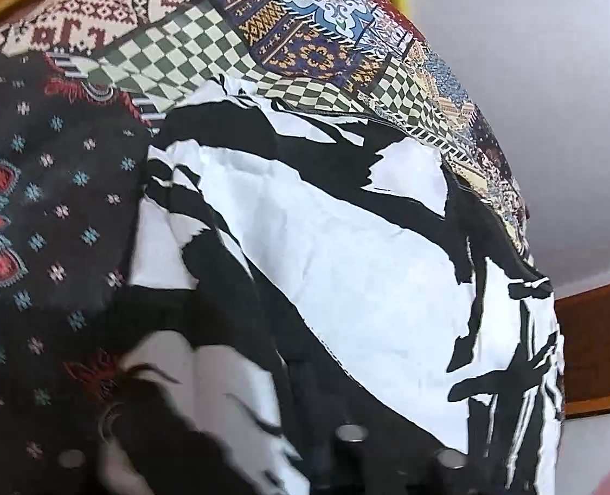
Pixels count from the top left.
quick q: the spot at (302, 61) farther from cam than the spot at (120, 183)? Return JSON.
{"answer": true}

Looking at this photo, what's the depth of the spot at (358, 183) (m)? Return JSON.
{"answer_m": 0.165}

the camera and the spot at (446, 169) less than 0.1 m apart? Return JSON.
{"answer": false}

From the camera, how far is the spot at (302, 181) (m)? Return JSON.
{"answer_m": 0.146}

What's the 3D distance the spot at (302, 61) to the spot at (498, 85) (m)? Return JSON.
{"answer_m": 1.228}

